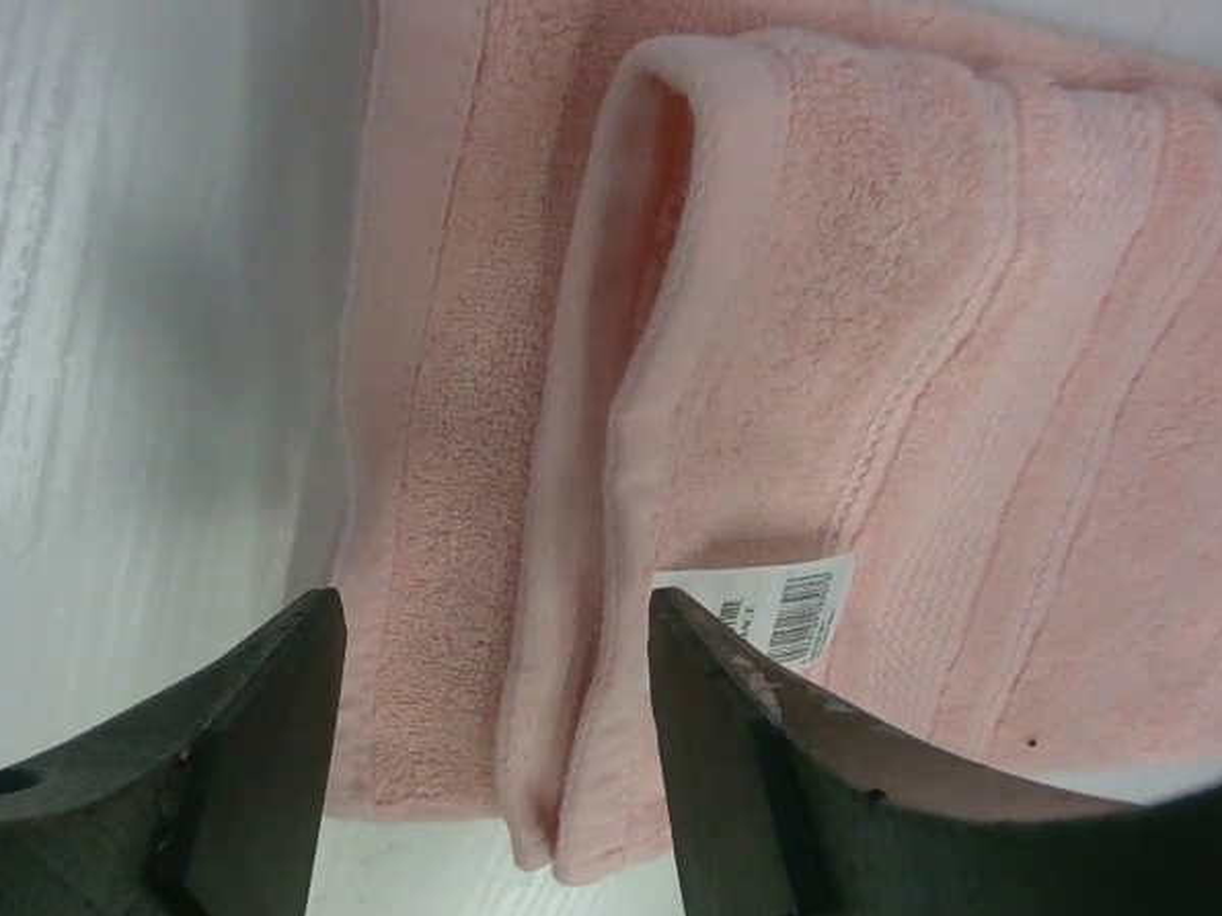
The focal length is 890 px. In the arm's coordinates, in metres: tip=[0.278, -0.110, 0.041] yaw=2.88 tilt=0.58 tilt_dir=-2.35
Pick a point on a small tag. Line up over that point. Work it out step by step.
Small tag: at (777, 604)
Where the gripper would land: (443, 530)
Error right in the image ~ 0.067 m
Error up in the image ~ -0.018 m
Image right, in the arm's axes = (cos(yaw), sin(yaw)) = (cos(2.88), sin(2.88)) = (-0.966, 0.259)
Image up, in the arm's axes = (-sin(yaw), cos(yaw)) = (-0.259, -0.966)
Move = error right * image right + error up * image up = 0.067 * (-0.966, 0.259) + (-0.018) * (-0.259, -0.966) = (-0.060, 0.035) m
New position = tip + move = (0.278, -0.110) + (-0.060, 0.035) = (0.218, -0.075) m
Length of the move = sqrt((-0.060)**2 + 0.035**2) = 0.069 m
Already lined up (within 0.02 m)? 0.069 >= 0.02, so no
